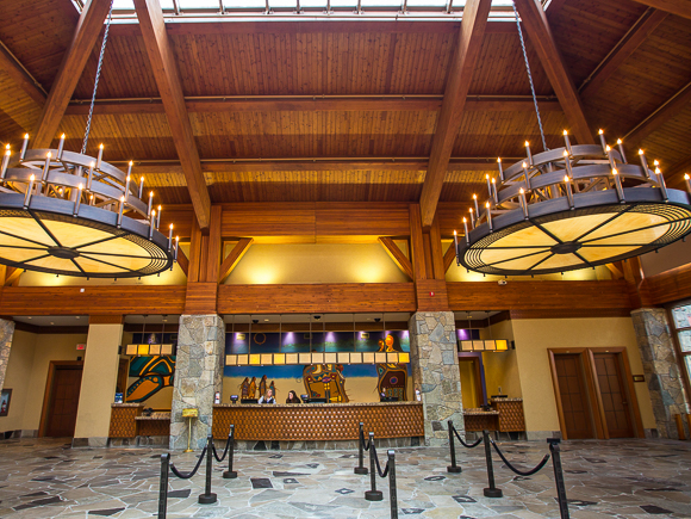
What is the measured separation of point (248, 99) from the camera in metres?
10.5

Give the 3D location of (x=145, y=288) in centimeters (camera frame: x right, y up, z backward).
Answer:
(-645, -93, -1232)

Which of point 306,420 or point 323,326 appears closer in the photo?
point 306,420

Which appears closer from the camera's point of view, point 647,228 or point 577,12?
point 647,228

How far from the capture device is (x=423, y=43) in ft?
32.8

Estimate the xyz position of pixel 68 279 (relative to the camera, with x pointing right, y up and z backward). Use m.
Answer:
(-9.37, -0.69, -12.71)

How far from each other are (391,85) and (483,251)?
537 cm

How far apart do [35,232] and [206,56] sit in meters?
6.09

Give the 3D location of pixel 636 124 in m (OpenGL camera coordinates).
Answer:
(7.58, 3.52, -11.19)

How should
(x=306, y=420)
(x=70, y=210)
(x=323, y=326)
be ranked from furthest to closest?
(x=323, y=326), (x=306, y=420), (x=70, y=210)

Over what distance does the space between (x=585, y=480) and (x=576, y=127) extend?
25.5ft

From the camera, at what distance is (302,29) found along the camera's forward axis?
931 centimetres

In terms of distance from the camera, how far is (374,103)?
10.8 m

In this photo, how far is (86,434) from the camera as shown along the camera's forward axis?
11.3 m

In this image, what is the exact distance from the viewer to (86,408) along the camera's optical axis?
11.5m

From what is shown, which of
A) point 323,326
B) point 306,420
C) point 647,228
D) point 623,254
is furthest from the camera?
point 323,326

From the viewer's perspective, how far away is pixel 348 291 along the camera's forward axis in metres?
12.7

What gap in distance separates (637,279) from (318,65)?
11.8 m

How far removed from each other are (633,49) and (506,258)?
5476 millimetres

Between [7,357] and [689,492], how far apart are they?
1726 cm

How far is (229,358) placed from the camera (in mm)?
11487

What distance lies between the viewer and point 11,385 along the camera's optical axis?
12993 millimetres

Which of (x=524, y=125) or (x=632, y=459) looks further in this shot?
(x=524, y=125)
